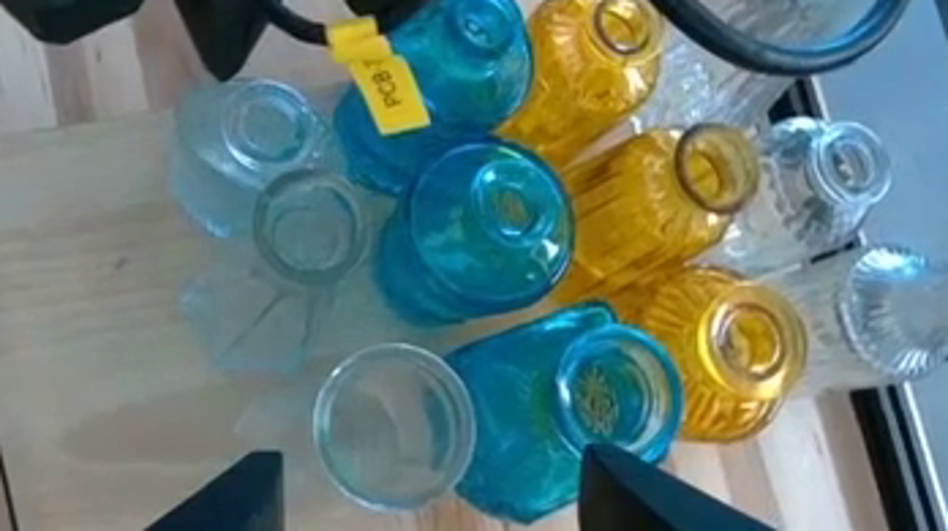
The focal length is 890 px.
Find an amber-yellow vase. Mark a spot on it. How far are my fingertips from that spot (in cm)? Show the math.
Where the fingertips would meet: pixel (437, 486), depth ≈ 10.9 cm
Amber-yellow vase: pixel (720, 319), depth ≈ 33.2 cm
Ahead = object depth - fingertip depth = 33.2 - 10.9 = 22.3 cm
Right of the fingertips ≈ 12.8 cm
Down from the fingertips ≈ -2.4 cm
Total distance = sqrt(ahead^2 + right^2 + down^2) = sqrt(22.3^2 + 12.8^2 + (-2.4)^2) = 25.8 cm
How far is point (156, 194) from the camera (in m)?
0.388
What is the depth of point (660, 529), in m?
0.082
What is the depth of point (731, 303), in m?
0.335
